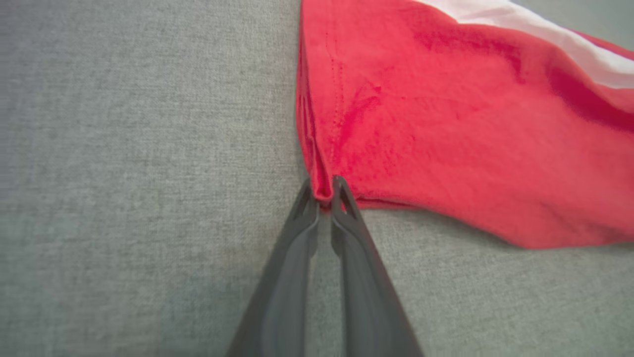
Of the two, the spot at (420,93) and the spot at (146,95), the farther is the spot at (420,93).
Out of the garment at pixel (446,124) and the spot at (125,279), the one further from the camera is the garment at pixel (446,124).
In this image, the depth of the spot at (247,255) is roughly 8.9 centimetres.
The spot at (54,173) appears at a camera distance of 8.4 centimetres.
